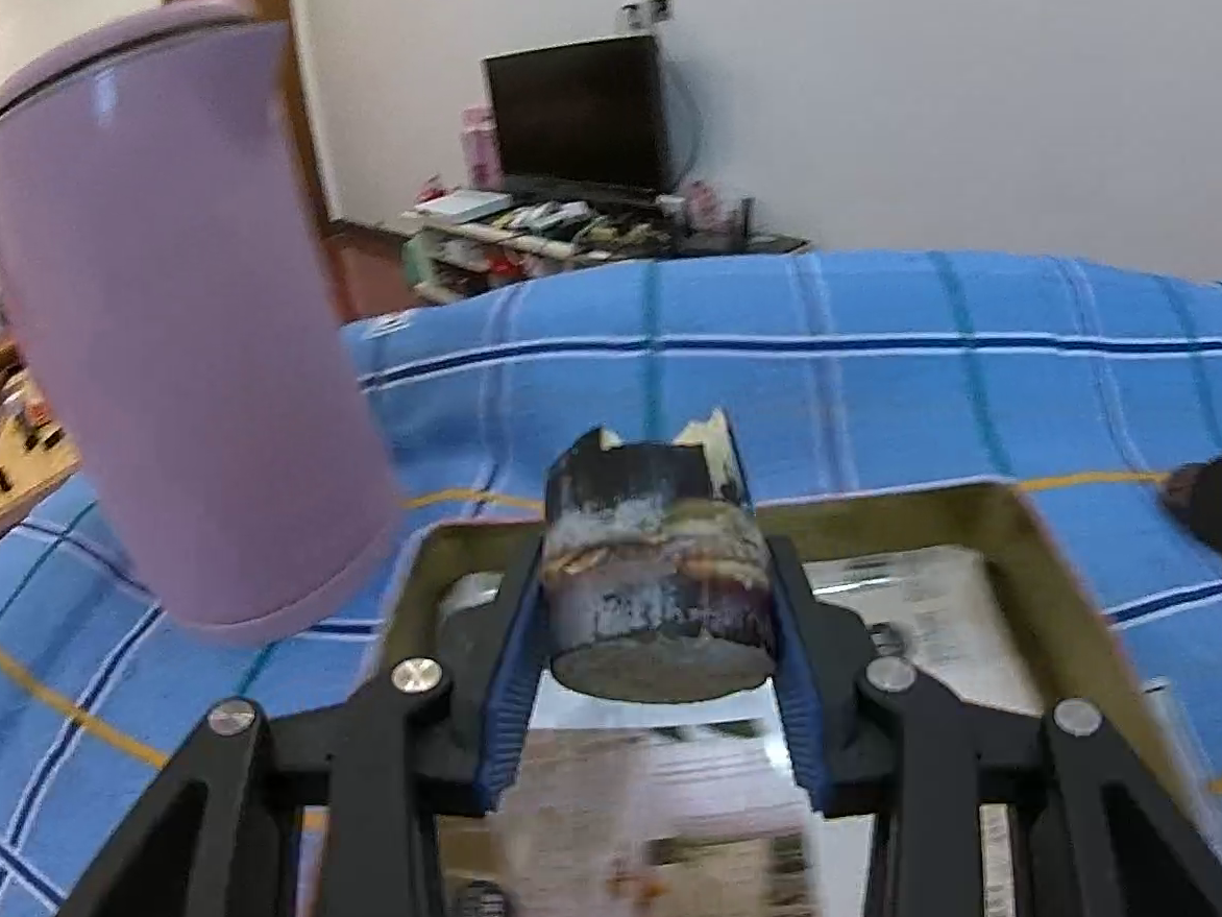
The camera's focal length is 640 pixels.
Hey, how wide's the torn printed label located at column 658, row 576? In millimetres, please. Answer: Approximately 37 millimetres
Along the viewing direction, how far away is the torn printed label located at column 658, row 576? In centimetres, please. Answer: Approximately 8.9 centimetres
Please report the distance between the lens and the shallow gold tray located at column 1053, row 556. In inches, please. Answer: Approximately 6.3 inches
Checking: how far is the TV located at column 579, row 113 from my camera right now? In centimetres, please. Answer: Approximately 172.9 centimetres
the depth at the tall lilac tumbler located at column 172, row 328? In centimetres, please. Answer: Approximately 15.7 centimetres
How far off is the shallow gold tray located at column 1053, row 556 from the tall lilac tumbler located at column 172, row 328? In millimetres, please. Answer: Approximately 280 millimetres
